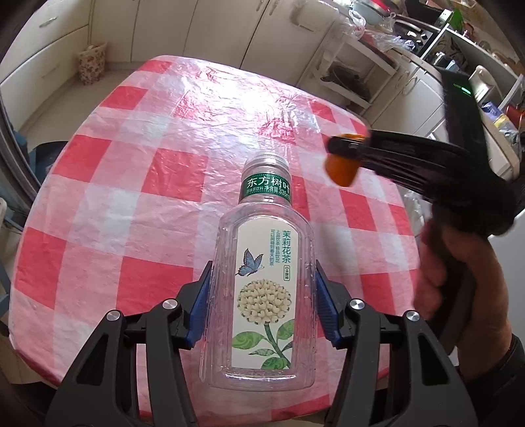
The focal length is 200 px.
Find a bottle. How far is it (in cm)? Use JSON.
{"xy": [259, 332], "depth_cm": 7.3}
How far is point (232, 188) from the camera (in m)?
0.180
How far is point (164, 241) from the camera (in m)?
0.134
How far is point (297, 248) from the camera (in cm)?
9.6
